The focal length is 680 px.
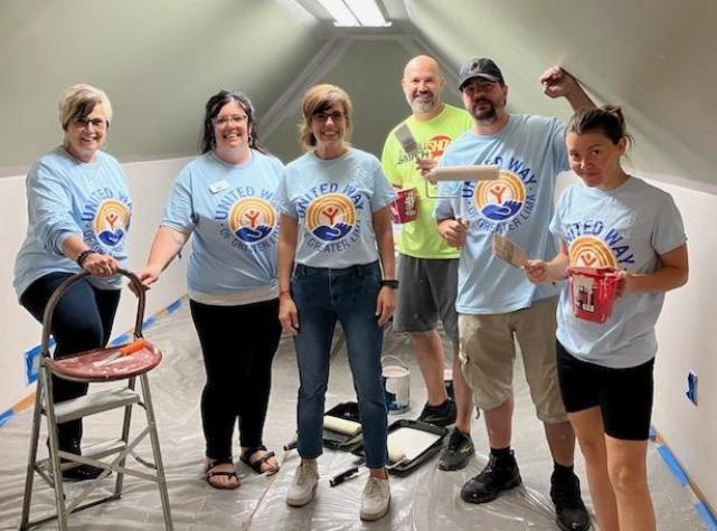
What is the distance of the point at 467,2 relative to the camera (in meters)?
2.27

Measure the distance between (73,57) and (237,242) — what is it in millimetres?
962

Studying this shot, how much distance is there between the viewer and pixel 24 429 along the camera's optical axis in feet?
9.07

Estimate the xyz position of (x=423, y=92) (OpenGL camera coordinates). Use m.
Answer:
(0.24, 0.65, -2.53)

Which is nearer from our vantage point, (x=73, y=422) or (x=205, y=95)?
(x=73, y=422)

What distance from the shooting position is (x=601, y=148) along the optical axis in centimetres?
151

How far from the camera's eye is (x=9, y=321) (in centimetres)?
290

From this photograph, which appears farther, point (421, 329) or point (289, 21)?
point (289, 21)

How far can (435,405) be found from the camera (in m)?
2.83

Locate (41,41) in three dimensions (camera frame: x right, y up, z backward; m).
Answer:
(-1.03, 0.73, -2.19)

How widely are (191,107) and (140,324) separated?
226cm

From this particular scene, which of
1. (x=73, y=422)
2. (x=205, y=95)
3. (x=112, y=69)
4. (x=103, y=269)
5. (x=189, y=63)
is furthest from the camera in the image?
(x=205, y=95)

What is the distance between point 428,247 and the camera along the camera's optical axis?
101 inches

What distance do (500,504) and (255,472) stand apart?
862mm

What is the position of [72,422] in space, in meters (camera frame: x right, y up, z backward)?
(-0.98, -0.54, -2.31)

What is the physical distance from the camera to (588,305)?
1490mm

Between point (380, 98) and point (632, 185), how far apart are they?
4002 millimetres

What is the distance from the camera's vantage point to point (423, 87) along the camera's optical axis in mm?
2527

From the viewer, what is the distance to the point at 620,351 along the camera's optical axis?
4.99 feet

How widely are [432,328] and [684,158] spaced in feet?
3.82

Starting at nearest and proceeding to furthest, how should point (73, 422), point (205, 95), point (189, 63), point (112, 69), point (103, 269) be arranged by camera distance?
point (103, 269) → point (73, 422) → point (112, 69) → point (189, 63) → point (205, 95)

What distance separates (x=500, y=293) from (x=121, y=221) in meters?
1.30

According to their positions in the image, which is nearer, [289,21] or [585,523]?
[585,523]
